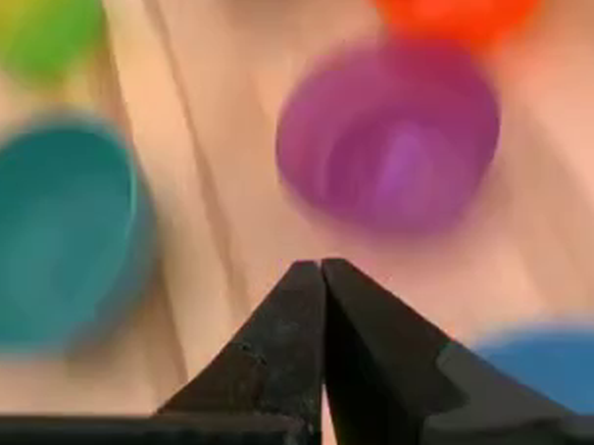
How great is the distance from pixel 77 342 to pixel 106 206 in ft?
0.316

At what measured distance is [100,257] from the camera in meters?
0.389

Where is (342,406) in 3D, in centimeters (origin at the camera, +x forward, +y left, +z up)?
(9.1, -0.6, -2.5)

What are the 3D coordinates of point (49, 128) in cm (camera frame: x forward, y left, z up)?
(36.4, 14.6, 5.5)

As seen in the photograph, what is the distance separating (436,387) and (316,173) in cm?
30.2

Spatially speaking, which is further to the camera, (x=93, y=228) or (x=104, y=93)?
(x=104, y=93)

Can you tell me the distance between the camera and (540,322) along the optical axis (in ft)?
1.009

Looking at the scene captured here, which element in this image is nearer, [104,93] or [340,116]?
[340,116]

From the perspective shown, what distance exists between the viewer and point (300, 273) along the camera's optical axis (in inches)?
3.97

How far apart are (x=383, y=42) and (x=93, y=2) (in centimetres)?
24.8

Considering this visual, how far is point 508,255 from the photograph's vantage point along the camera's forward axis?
1.062ft

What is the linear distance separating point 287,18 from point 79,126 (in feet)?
0.530

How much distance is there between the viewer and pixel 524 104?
0.352 meters

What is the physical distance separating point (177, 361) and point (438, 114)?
20.1cm

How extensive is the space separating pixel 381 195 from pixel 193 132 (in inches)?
5.28

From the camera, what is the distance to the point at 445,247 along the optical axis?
0.334 meters

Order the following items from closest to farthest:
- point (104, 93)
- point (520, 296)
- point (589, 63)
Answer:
point (520, 296) < point (589, 63) < point (104, 93)

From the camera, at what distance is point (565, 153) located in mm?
335

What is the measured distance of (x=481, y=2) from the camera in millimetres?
382

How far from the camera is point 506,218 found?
0.331 m

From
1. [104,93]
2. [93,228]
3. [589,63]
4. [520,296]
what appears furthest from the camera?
[104,93]

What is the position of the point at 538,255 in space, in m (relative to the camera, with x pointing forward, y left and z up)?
(0.320, -0.116, -0.016)

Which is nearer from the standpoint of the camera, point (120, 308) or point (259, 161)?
point (120, 308)
